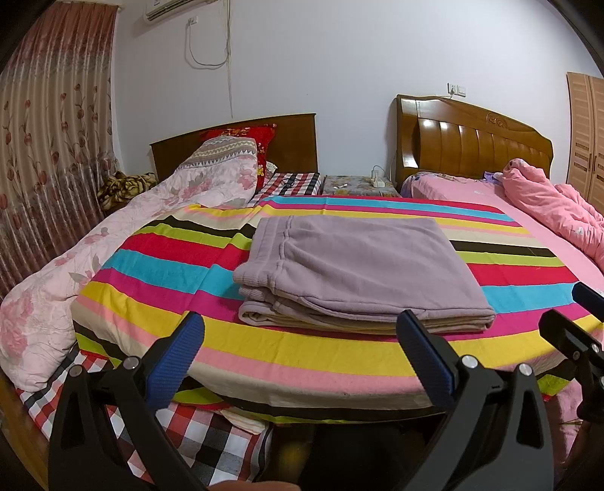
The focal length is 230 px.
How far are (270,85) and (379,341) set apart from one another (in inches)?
70.68

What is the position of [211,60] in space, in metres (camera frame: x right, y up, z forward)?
(-0.712, 1.504, 1.308)

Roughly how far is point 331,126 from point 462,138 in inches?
39.55

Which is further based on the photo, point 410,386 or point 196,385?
point 196,385

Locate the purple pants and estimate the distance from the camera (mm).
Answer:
[350, 264], 294 mm

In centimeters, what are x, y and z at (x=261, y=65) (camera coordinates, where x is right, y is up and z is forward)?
(-28.8, 137.7, 132.9)

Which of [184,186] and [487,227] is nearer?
[487,227]

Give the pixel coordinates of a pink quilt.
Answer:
(547, 204)

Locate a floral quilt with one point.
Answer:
(76, 272)

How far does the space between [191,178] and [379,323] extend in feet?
4.751

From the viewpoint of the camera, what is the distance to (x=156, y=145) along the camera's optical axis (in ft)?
5.492

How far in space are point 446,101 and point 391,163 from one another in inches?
27.80

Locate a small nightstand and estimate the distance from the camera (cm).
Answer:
(359,185), 148.9 cm

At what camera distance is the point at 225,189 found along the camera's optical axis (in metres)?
1.143

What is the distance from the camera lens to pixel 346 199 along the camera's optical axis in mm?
657

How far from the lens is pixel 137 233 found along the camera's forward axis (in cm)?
50.4

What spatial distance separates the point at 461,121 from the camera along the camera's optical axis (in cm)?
124.3

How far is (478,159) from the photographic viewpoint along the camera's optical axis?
1.294m

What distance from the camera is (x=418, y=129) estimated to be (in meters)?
1.329

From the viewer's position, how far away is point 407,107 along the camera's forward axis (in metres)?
1.294

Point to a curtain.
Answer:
[49, 143]

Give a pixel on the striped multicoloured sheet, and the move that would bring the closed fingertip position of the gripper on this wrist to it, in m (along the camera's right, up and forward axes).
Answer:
[158,264], offset (-0.279, 0.005, 0.270)

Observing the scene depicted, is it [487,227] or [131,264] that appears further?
[487,227]
